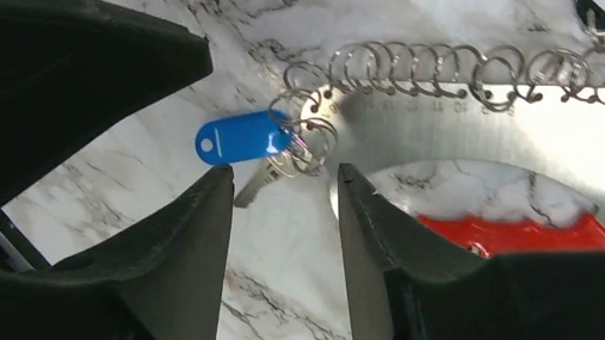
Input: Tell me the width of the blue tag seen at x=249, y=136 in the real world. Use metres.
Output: 0.021 m
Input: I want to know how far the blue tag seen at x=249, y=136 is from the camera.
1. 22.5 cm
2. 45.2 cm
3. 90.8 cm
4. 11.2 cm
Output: 1
